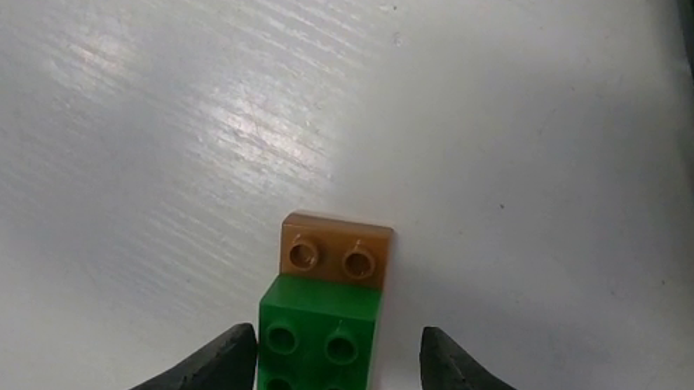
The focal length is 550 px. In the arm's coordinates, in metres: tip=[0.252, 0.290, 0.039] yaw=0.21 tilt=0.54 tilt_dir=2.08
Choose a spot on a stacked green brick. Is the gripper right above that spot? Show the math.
Stacked green brick: pixel (320, 355)
Going straight down, the gripper lands at: (336, 339)
Error right in the image ≈ -0.005 m
Error up in the image ≈ -0.005 m
Image right, in the arm's axes = (cos(yaw), sin(yaw)) = (cos(0.21), sin(0.21)) = (0.978, 0.208)
Image up, in the arm's axes = (-sin(yaw), cos(yaw)) = (-0.208, 0.978)
Move = error right × image right + error up × image up = -0.005 × (0.978, 0.208) + (-0.005) × (-0.208, 0.978) = (-0.004, -0.006) m
Goal = tip + move = (0.252, 0.290) + (-0.004, -0.006) = (0.248, 0.284) m
Distance to move = √((-0.004)² + (-0.006)²) = 0.007 m
Lined up (within 0.02 m)? 0.007 < 0.02, so yes
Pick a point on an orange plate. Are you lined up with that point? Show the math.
Orange plate: pixel (334, 250)
Going straight down, the gripper lands at: (336, 339)
Error right in the image ≈ -0.004 m
Error up in the image ≈ 0.019 m
Image right, in the arm's axes = (cos(yaw), sin(yaw)) = (cos(0.21), sin(0.21)) = (0.978, 0.208)
Image up, in the arm's axes = (-sin(yaw), cos(yaw)) = (-0.208, 0.978)
Move = error right × image right + error up × image up = -0.004 × (0.978, 0.208) + 0.019 × (-0.208, 0.978) = (-0.008, 0.018) m
Goal = tip + move = (0.252, 0.290) + (-0.008, 0.018) = (0.244, 0.308) m
Distance to move = √((-0.008)² + 0.018²) = 0.01970 m
Lined up (within 0.02 m)? 0.01970 < 0.02, so yes
